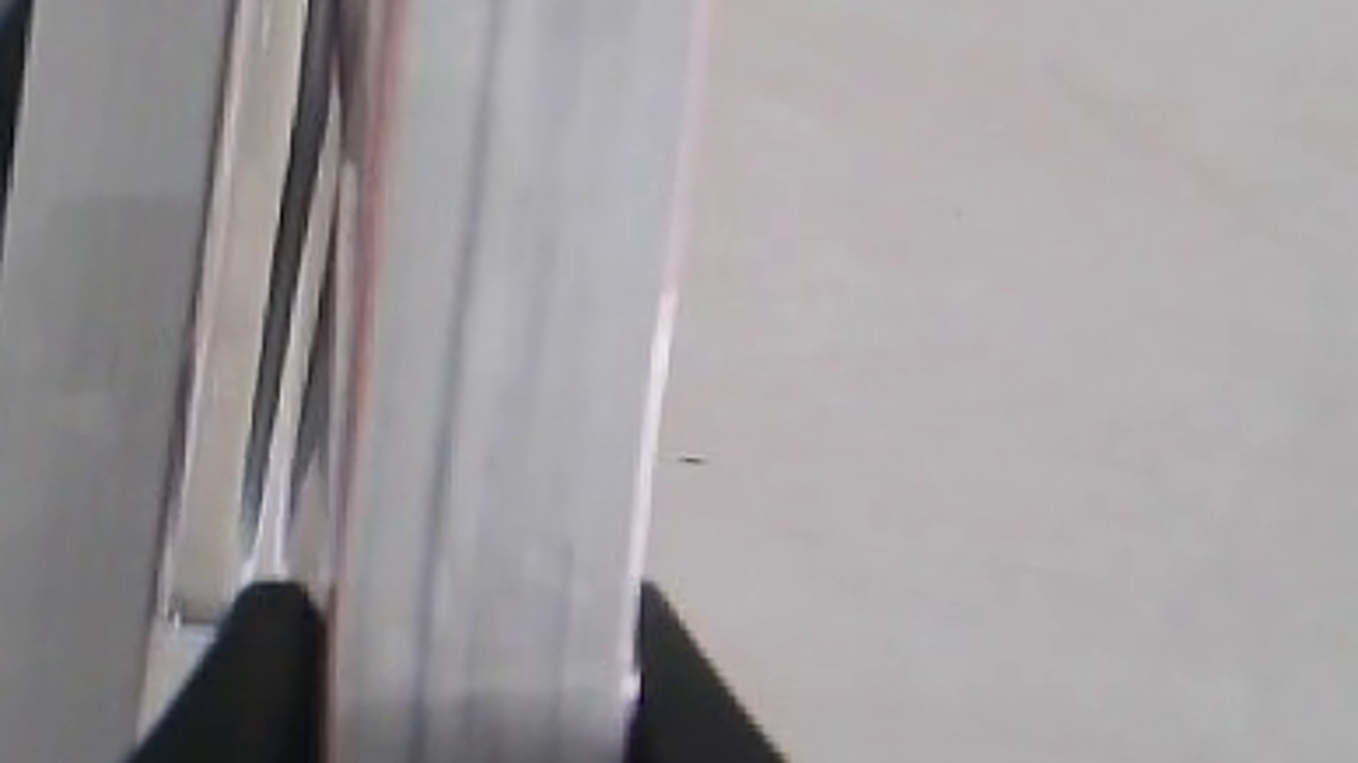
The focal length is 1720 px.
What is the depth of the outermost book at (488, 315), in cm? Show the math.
Physical size ≈ 1.5 cm
Opposite edges: (374, 304), (667, 334)
Apparent size = √((667 - 374)² + (334 - 304)²) = 295 px
Distance = focal length × physical size / apparent size = 1720 × 1.5 / 295 = 8.7 cm
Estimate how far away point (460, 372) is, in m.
0.09
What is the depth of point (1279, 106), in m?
0.39
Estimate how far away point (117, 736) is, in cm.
15.7
